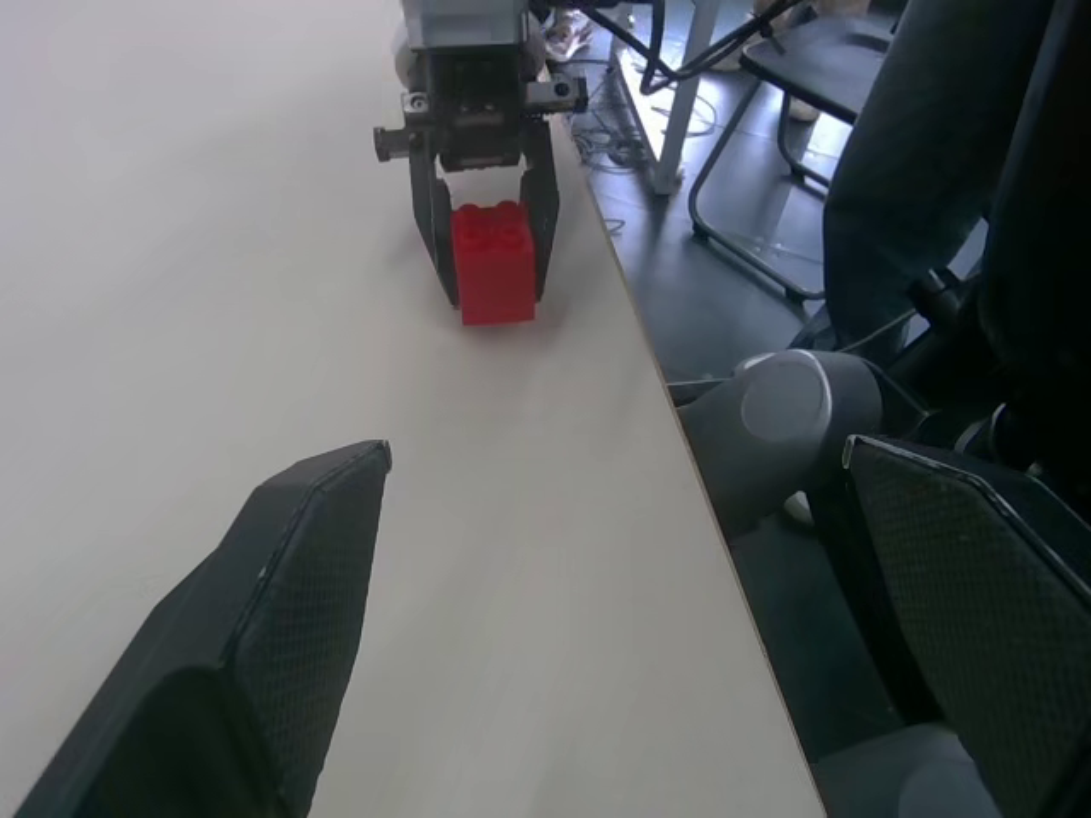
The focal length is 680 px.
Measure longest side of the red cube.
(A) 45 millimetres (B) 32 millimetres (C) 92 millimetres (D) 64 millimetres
(A)
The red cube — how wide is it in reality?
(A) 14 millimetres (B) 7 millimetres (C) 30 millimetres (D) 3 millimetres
(C)
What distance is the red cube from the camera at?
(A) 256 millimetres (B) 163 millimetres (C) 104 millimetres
(A)
